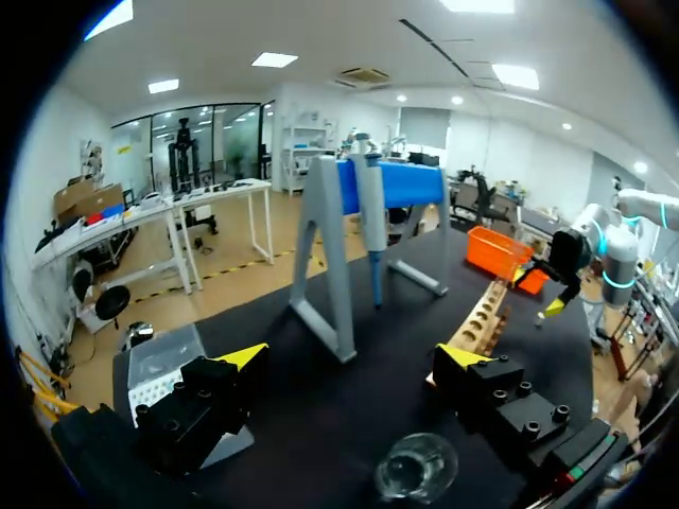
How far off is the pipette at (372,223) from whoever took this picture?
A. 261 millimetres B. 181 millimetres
A
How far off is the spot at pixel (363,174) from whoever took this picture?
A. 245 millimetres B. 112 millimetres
A
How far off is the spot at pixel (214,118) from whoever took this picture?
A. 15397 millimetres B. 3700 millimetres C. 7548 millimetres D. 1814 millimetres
B
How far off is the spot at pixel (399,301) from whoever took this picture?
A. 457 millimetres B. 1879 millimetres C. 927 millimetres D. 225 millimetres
A
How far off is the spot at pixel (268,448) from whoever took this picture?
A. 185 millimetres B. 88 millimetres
A
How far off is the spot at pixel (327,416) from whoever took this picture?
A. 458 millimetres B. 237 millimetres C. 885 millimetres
B
